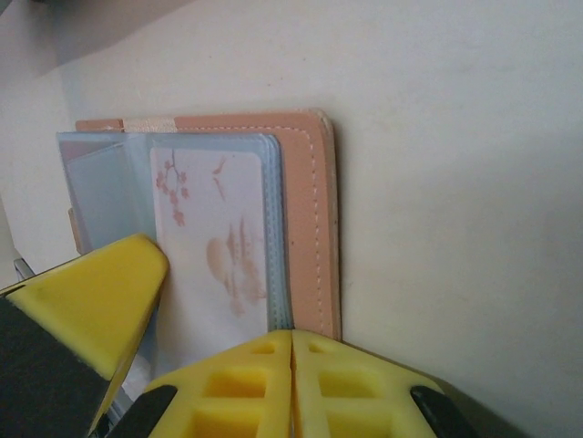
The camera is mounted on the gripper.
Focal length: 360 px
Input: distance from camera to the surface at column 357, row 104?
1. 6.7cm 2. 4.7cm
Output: 1.
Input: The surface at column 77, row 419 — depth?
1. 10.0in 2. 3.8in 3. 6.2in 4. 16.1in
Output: 2.
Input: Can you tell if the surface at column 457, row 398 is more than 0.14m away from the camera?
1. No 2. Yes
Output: 1.
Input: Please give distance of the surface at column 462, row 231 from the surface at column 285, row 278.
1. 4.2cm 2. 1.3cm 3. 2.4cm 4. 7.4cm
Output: 1.
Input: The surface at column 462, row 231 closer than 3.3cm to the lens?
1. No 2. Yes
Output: 1.
